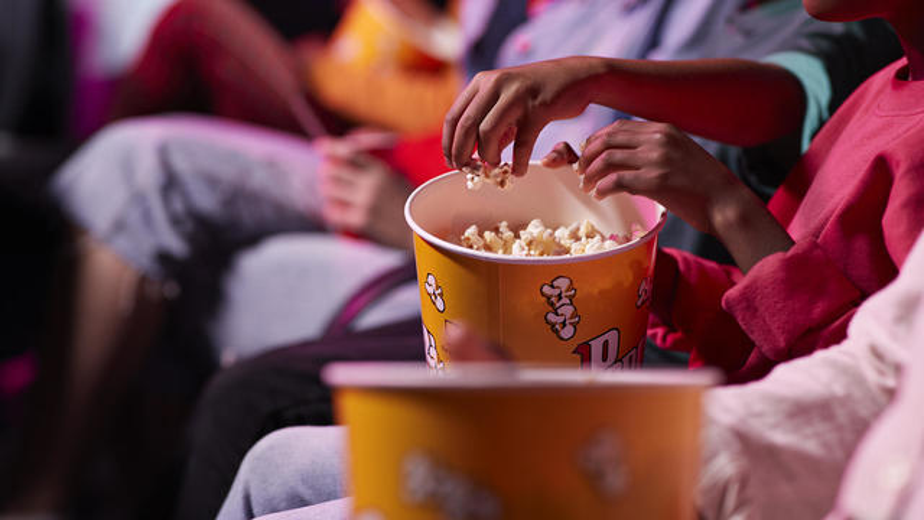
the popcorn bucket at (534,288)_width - 16.3 cm
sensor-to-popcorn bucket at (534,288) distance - 86.7 cm
